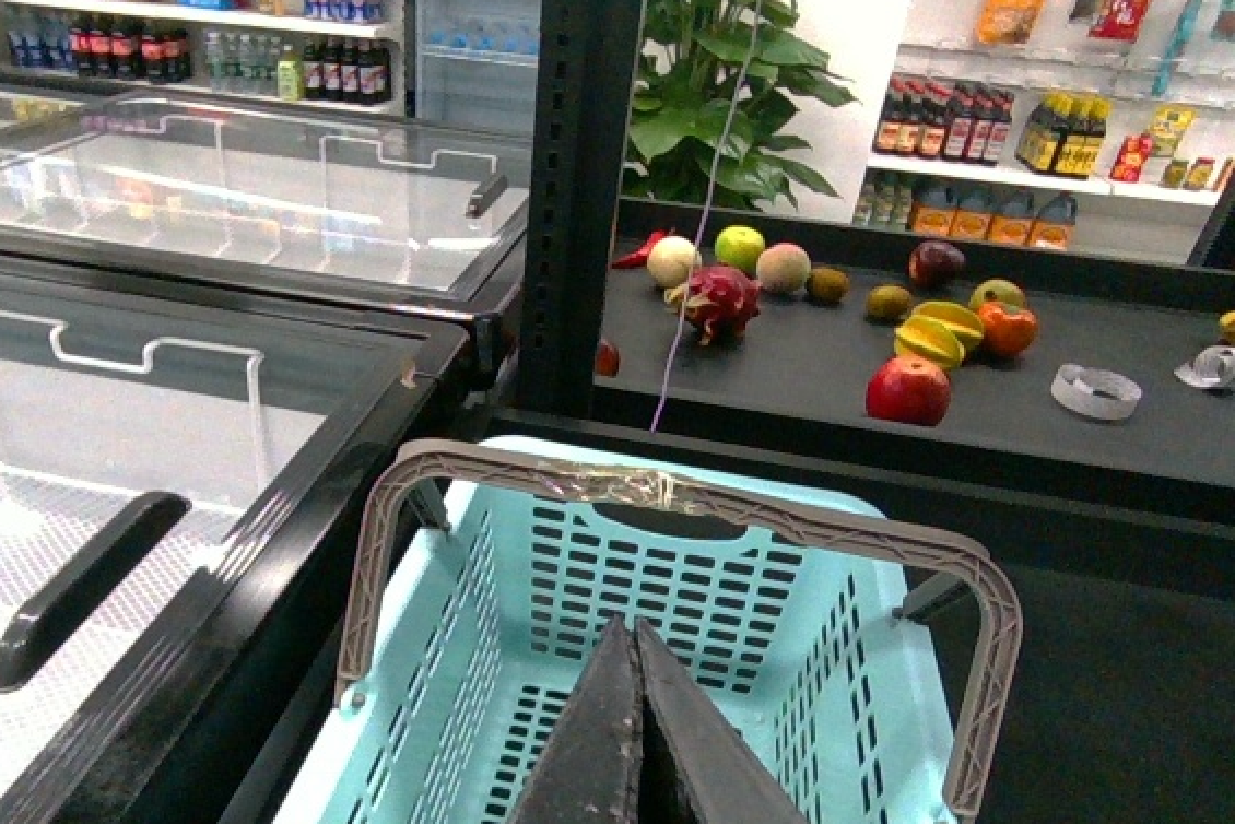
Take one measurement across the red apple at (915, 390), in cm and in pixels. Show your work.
Actual size ≈ 9.3 cm
Endpoints: (869, 383), (949, 395)
Size in the image = sqrt((949 - 869)^2 + (395 - 383)^2) = 81 px
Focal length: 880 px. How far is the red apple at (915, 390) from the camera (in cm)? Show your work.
Distance = focal length * actual size / size in the image = 880 * 9.3 / 81 = 101.0 cm
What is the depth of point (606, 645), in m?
0.090
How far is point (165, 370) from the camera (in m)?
0.883
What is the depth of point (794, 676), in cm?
64.7
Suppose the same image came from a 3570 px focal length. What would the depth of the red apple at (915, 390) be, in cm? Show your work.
Distance = focal length * actual size / size in the image = 3570 * 9.3 / 81 = 409.9 cm
